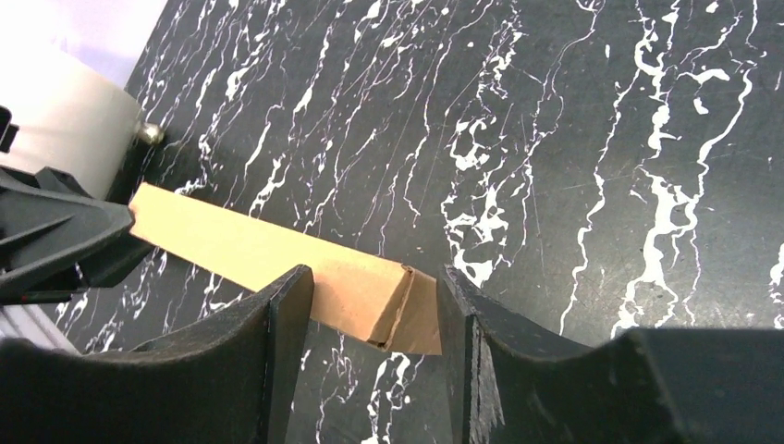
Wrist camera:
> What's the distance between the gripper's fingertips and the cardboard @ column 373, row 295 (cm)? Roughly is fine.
1 centimetre.
